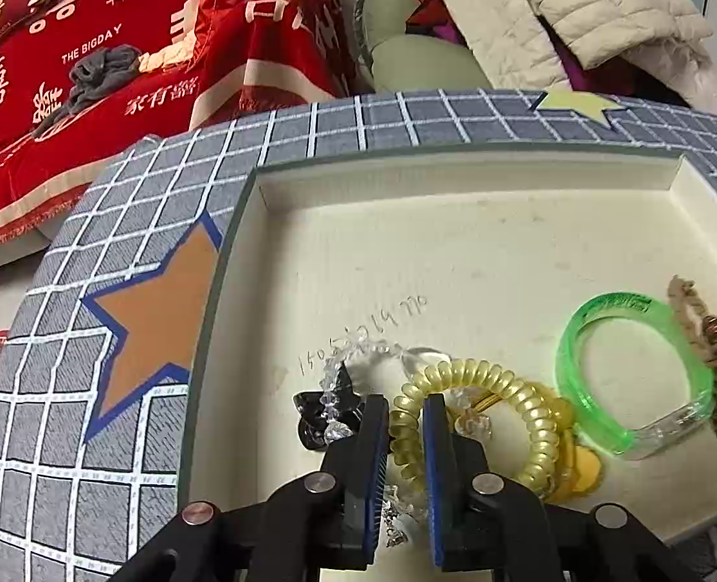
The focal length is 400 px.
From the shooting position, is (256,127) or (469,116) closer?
(469,116)

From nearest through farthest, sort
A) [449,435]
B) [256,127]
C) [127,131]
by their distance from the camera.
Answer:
[449,435]
[256,127]
[127,131]

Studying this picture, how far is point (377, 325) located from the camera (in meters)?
0.174

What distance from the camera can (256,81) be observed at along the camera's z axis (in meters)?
0.708

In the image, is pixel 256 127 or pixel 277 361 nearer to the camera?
pixel 277 361

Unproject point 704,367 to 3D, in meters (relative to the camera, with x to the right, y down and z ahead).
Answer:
(0.139, 0.031, 0.114)

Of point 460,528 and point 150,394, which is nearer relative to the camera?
point 460,528

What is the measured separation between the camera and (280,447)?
0.143m

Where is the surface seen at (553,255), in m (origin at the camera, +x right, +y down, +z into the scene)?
(0.101, -0.019, 0.188)

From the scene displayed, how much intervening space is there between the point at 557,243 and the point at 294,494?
0.184 m

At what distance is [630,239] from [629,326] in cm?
7.0

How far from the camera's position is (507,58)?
500mm

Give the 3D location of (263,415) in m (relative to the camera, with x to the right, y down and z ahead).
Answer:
(-0.039, 0.050, 0.152)

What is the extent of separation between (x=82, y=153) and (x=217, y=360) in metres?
1.037

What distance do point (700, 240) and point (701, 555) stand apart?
197 millimetres

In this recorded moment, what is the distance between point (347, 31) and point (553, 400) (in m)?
1.533

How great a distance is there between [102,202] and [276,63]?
0.564 metres

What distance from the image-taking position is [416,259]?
197 mm

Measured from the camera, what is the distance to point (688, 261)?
0.579 feet

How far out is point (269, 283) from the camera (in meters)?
0.198

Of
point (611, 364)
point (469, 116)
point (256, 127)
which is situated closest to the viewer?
point (611, 364)

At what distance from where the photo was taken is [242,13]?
638mm

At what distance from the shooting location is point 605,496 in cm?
10.9
